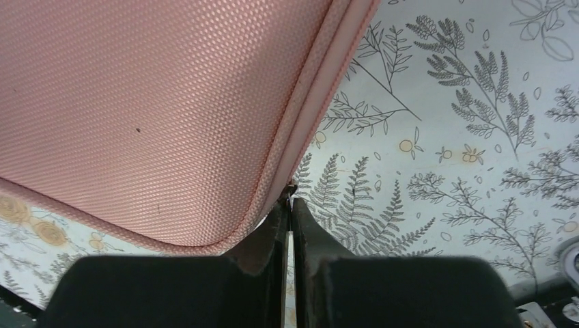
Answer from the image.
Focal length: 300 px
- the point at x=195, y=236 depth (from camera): 12.1 cm.
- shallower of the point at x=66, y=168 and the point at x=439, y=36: The point at x=66, y=168.
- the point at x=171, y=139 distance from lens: 10.7 cm.
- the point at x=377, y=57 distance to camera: 16.9 cm.
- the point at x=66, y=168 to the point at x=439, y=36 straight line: 18.9 cm.
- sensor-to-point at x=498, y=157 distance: 18.9 cm.
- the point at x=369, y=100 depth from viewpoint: 18.1 cm.
